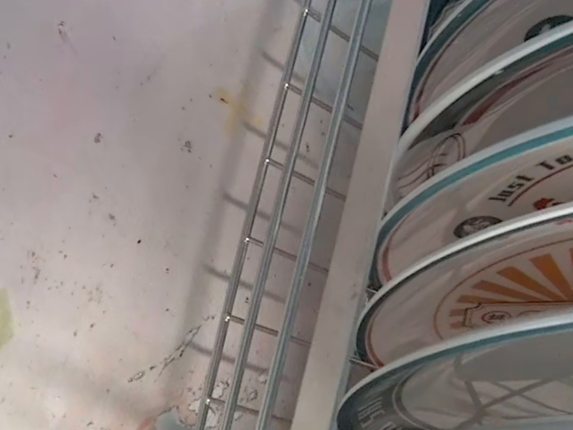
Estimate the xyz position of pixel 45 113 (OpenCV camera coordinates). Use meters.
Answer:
(-0.088, -0.033, 0.216)

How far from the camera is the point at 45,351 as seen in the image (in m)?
0.207

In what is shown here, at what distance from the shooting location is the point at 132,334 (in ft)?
0.743

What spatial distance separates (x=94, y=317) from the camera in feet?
0.718

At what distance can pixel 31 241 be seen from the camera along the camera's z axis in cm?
20.8

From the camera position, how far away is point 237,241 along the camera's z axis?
0.258 m

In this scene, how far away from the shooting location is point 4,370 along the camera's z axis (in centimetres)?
19.8

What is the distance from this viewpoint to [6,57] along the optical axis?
210mm

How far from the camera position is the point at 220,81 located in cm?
26.1

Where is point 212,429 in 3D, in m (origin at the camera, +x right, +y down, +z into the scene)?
(-0.033, 0.086, 0.243)

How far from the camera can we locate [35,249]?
20.8 centimetres
